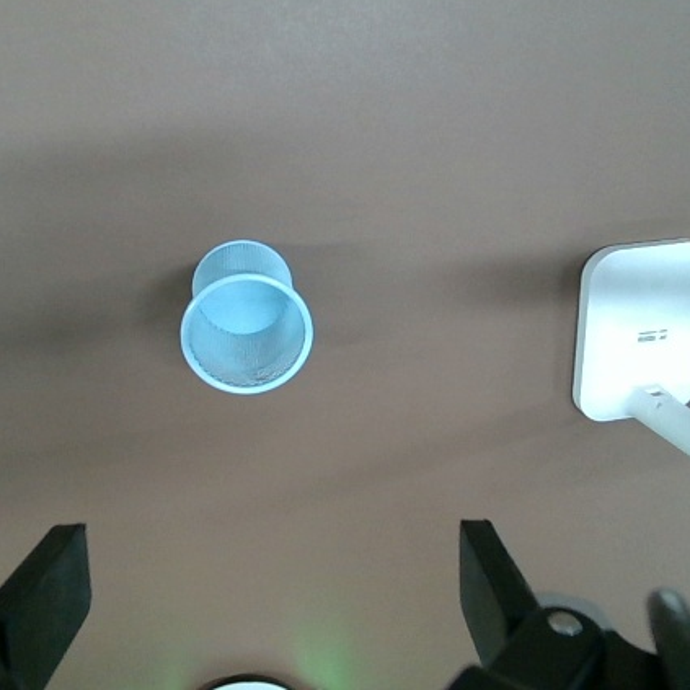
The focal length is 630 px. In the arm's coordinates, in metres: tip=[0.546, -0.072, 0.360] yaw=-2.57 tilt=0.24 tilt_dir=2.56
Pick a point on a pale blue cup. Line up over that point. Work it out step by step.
Pale blue cup: at (248, 335)
Going straight down, the gripper lands at: (252, 228)
Gap right in the picture ~ -0.006 m
Gap up in the picture ~ -0.087 m
Picture right, in the arm's axes = (cos(yaw), sin(yaw)) = (cos(-2.57), sin(-2.57)) = (-0.841, -0.541)
Picture up, in the arm's axes = (-sin(yaw), cos(yaw)) = (0.541, -0.841)
Move = gap right * picture right + gap up * picture up = -0.006 * (-0.841, -0.541) + (-0.087) * (0.541, -0.841) = (-0.042, 0.076) m
Target = tip + move = (0.546, -0.072) + (-0.042, 0.076) = (0.504, 0.004) m
Length of the move = sqrt((-0.042)**2 + 0.076**2) = 0.087 m
Lined up to begin with (within 0.02 m)? 0.087 >= 0.02, so no
